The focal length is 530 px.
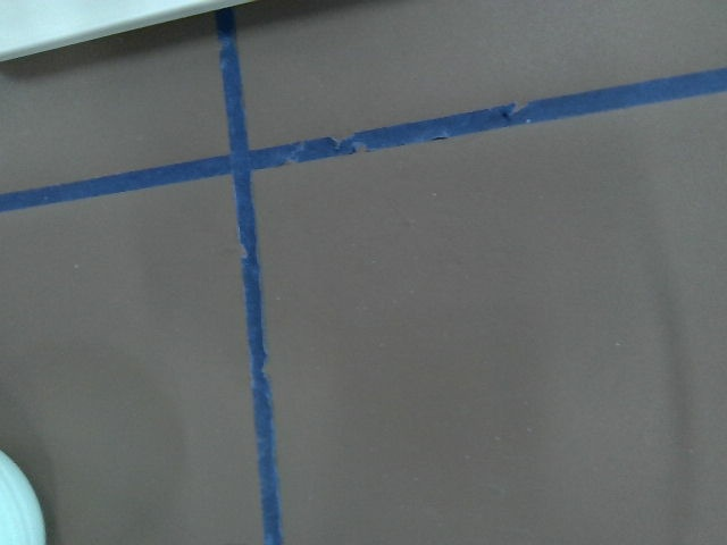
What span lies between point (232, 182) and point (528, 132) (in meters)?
0.144

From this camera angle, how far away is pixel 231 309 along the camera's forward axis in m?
0.263

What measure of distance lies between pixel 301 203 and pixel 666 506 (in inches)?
8.26

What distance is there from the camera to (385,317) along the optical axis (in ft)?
0.812

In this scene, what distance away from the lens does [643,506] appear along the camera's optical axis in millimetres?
223

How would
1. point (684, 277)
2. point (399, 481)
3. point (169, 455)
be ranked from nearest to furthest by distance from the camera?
point (684, 277)
point (399, 481)
point (169, 455)

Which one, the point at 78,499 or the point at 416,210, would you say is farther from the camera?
the point at 78,499

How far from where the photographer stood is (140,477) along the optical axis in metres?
0.272

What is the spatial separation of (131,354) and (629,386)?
9.49 inches

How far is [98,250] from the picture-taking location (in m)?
0.280

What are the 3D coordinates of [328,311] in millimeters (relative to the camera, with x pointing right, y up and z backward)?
(-17, -20, -253)

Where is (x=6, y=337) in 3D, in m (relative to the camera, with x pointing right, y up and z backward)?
(-0.199, -0.037, -0.291)

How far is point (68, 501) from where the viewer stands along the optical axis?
0.921ft

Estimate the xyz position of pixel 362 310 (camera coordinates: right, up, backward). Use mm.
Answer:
(-1, -19, -250)

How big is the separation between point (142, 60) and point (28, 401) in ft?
0.639

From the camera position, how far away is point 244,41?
0.866 feet

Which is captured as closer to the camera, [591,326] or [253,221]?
[591,326]

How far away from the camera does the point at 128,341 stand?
0.275 meters

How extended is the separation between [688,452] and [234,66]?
274 mm

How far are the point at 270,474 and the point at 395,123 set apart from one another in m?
0.180

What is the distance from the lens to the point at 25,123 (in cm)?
29.1

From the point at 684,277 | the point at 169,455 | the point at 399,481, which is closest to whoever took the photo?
the point at 684,277

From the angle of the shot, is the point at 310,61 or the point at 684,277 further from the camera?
the point at 310,61
